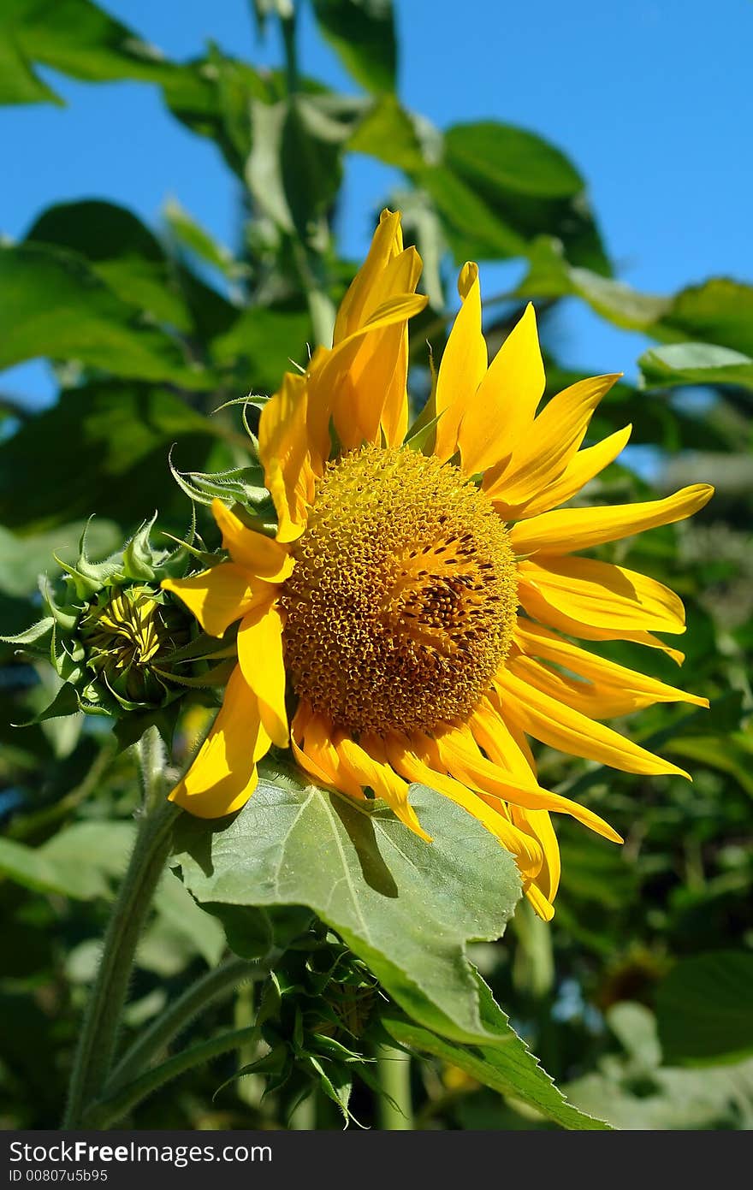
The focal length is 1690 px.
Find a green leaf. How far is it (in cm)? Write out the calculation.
Position in the image: (369, 885)
Edges: (183, 816), (497, 936)
Apparent span = √((497 − 183)² + (936 − 816)²) = 336 px
True span ≈ 7.8 cm
Depth = focal length × true span / apparent span = 1690 × 7.8 / 336 = 39.2 cm
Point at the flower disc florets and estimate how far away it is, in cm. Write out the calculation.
Position in the image: (398, 594)
Edges: (388, 730), (409, 451)
Apparent span = √((409 − 388)² + (730 − 451)²) = 280 px
True span ≈ 7.2 cm
Depth = focal length × true span / apparent span = 1690 × 7.2 / 280 = 43.5 cm
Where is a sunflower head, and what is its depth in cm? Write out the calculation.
Position in the image: (433, 578)
Edges: (395, 216), (538, 912)
Apparent span = √((538 − 395)² + (912 − 216)²) = 711 px
True span ≈ 18.6 cm
Depth = focal length × true span / apparent span = 1690 × 18.6 / 711 = 44.2 cm
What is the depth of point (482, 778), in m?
0.439
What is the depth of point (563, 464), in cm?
46.6
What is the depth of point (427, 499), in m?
0.444
